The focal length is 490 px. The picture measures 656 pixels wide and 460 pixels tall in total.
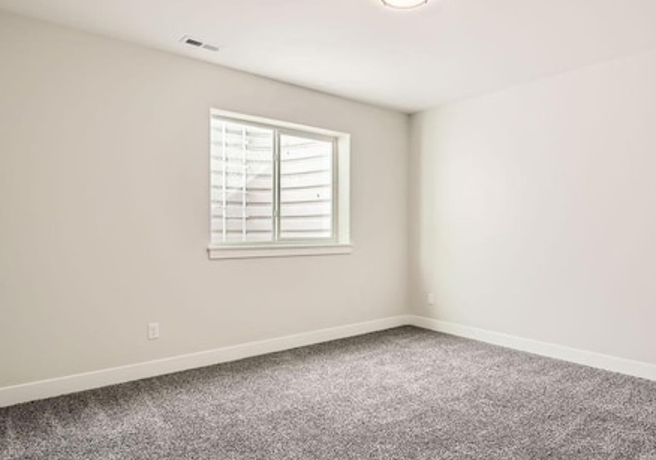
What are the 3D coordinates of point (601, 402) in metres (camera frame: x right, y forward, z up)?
(1.71, 2.84, -1.08)

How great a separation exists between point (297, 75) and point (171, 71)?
100 cm

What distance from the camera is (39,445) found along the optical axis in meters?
2.50

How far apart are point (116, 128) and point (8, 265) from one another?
1.11 m

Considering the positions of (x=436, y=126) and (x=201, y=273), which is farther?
(x=436, y=126)

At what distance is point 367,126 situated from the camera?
16.5 ft

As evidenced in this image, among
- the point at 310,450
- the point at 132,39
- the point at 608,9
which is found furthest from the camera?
the point at 132,39

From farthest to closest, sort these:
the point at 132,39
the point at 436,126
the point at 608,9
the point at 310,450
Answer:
the point at 436,126 → the point at 132,39 → the point at 608,9 → the point at 310,450

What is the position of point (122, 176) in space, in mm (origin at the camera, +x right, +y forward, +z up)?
(-1411, 3538, 368)

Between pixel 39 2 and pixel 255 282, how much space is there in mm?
2358

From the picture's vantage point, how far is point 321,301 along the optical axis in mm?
4623

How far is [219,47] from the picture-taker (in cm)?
361

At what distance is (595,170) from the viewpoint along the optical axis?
3.66 metres

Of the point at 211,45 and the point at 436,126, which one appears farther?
the point at 436,126

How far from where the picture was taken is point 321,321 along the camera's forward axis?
4.61 m

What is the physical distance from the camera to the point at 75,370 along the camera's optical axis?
3.34 m

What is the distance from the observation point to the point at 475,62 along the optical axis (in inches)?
145

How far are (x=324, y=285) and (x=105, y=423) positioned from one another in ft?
7.55

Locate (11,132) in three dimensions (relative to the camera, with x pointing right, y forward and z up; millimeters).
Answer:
(-1895, 3156, 581)

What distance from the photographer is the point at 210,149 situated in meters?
4.04

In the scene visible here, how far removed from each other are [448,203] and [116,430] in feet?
11.5

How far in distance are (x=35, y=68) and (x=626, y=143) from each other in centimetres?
406

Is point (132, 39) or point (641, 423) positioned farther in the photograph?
point (132, 39)
